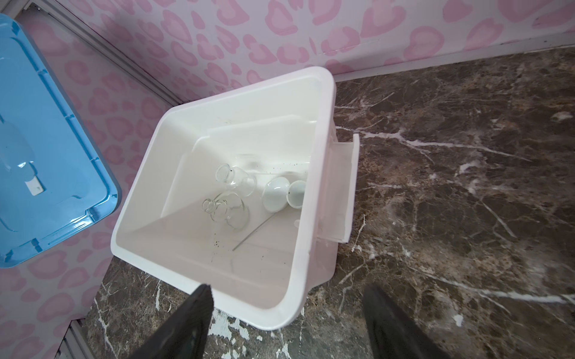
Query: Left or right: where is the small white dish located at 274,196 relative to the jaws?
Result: Left
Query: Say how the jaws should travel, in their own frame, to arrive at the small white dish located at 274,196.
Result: Left: 0.7 inches, down: 4.3 inches, forward: 10.4 inches
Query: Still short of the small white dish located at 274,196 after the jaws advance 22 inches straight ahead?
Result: Nope
